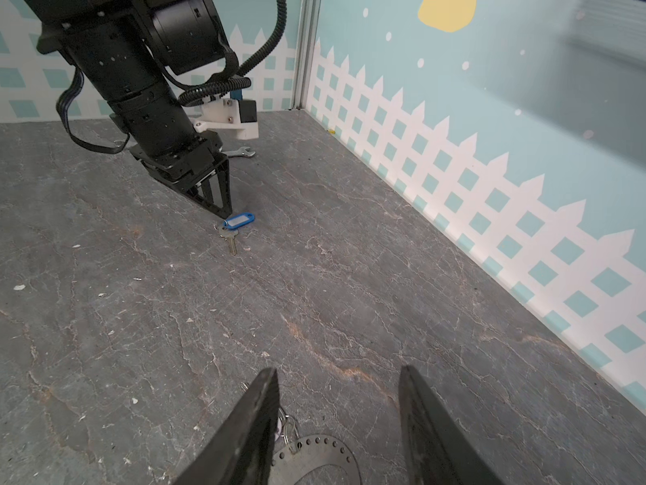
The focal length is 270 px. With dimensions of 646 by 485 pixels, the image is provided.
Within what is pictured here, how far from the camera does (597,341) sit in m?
0.383

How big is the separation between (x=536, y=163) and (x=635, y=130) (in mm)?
104

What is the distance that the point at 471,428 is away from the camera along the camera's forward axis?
283mm

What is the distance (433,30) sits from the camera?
0.455 meters

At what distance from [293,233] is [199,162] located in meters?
0.166

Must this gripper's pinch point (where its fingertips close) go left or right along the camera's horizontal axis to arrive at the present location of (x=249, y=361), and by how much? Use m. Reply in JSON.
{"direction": "left", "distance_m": 0.080}

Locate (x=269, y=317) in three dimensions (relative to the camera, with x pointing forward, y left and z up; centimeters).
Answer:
(32.3, 6.2, -8.0)

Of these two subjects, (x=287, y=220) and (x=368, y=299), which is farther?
(x=287, y=220)

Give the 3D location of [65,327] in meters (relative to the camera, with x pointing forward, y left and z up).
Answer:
(0.277, 0.245, -0.076)

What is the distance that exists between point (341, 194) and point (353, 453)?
37.4 cm

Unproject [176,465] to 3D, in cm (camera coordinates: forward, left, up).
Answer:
(22.6, 11.4, -16.4)

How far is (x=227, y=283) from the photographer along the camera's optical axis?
341mm

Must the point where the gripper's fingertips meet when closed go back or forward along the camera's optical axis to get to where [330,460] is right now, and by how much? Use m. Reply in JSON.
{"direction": "forward", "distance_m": 0.149}

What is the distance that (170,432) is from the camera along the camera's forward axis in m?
0.239

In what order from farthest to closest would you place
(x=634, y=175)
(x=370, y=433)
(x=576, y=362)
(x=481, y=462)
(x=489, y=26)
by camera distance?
(x=489, y=26), (x=576, y=362), (x=634, y=175), (x=370, y=433), (x=481, y=462)

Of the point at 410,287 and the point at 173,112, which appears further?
the point at 410,287

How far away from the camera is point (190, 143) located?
0.952 ft

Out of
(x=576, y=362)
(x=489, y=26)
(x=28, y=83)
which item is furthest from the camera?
(x=28, y=83)

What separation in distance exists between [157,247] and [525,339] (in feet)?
1.678

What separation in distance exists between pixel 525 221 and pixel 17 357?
0.625 meters

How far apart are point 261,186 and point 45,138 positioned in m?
0.340

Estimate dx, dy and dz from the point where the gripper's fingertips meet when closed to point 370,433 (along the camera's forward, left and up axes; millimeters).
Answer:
(168, -42, -124)

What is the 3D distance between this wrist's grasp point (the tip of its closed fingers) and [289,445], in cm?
19.6

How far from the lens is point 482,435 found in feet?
0.919

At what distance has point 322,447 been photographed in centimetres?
25.0

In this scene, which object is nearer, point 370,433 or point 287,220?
point 370,433

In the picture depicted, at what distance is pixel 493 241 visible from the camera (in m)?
0.466
